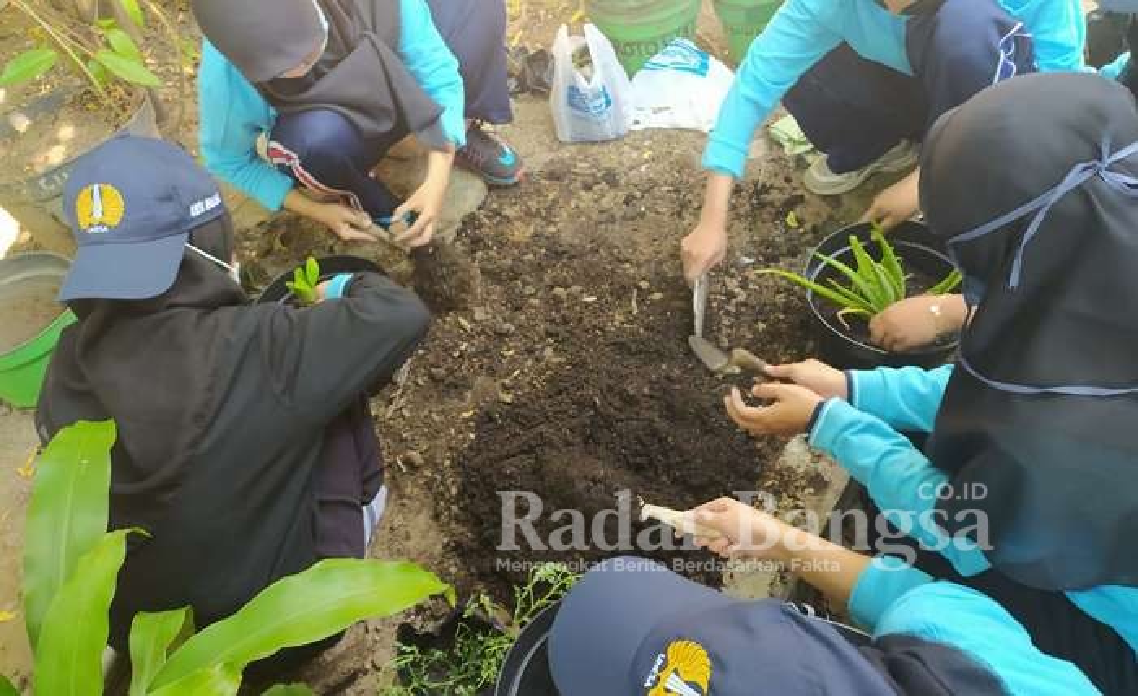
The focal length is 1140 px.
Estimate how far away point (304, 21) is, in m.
1.583
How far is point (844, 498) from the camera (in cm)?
162.4
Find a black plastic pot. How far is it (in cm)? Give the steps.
Location: (914, 261)
Opposite edges: (852, 368), (904, 223)
Apparent span = sqrt((904 - 852)**2 + (368 - 223)**2) = 154 px
Real span ~ 23.5 cm
Distance from the camera = focal length * real span / apparent span = 1140 * 23.5 / 154 = 174.0 cm
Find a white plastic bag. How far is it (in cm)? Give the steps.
Location: (589, 88)
Opposite edges: (586, 25), (599, 140)
Apparent span = sqrt((599 - 586)**2 + (140 - 25)**2) = 116 px
Real span ~ 21.4 cm
Distance from the camera = focal length * real span / apparent span = 1140 * 21.4 / 116 = 210.3 cm
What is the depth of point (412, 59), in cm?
185.0
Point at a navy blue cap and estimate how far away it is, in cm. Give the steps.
Location: (134, 217)
Opposite edges: (85, 298), (174, 145)
Apparent span = sqrt((174 - 85)**2 + (298 - 145)**2) = 177 px
Real span ~ 21.3 cm
Distance from the camera = focal length * real span / apparent span = 1140 * 21.3 / 177 = 137.2 cm
